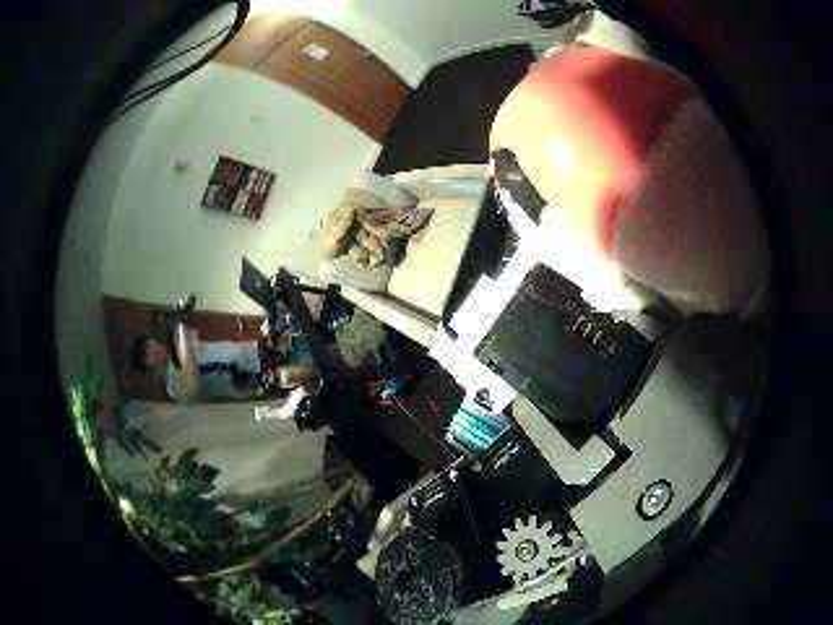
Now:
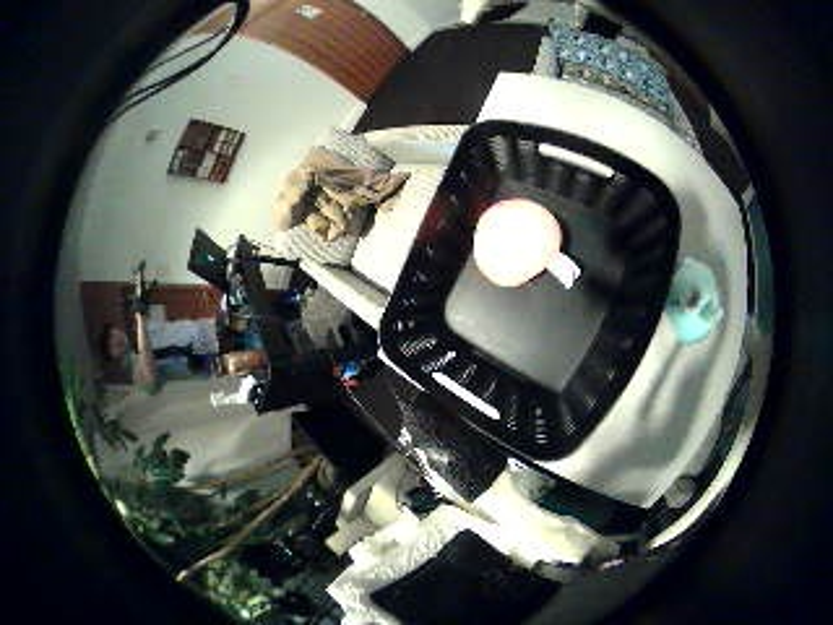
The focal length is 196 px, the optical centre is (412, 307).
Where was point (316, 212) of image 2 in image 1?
[357, 244]
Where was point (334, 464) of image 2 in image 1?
[370, 483]
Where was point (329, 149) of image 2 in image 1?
[363, 190]
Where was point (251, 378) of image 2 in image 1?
[300, 391]
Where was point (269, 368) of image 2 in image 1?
[321, 379]
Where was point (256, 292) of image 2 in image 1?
[301, 315]
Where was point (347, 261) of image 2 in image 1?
[384, 288]
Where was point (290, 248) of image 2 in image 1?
[334, 276]
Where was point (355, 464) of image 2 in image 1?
[392, 484]
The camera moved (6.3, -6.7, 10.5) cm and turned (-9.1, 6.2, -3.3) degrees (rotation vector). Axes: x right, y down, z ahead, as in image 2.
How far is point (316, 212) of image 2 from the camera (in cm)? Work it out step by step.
Match in image 1: (357, 244)
Lens distortion: too large to triangulate
Estimated depth ≈ 74.6 cm
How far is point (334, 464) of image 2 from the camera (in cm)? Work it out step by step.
Match in image 1: (370, 483)
Lens distortion: too large to triangulate
Estimated depth ≈ 100.3 cm
